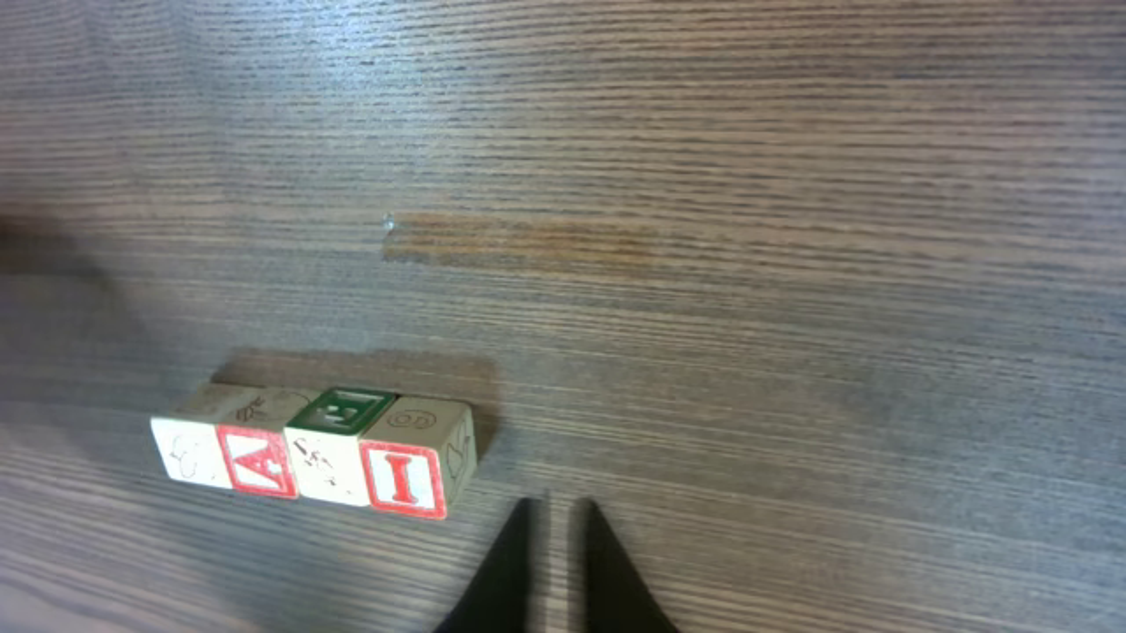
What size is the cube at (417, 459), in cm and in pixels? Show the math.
Actual size ≈ 4.1 cm
Opposite edges: (417, 398), (417, 516)
Size in pixels = 516 - 398 = 118 px
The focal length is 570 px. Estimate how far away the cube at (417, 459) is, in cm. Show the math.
Depth = focal length * actual size / size in pixels = 570 * 4.1 / 118 = 19.8 cm
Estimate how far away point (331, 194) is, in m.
0.192
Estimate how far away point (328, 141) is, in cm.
18.6
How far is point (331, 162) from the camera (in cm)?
18.8
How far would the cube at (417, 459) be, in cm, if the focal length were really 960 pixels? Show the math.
Depth = focal length * actual size / size in pixels = 960 * 4.1 / 118 = 33.4 cm
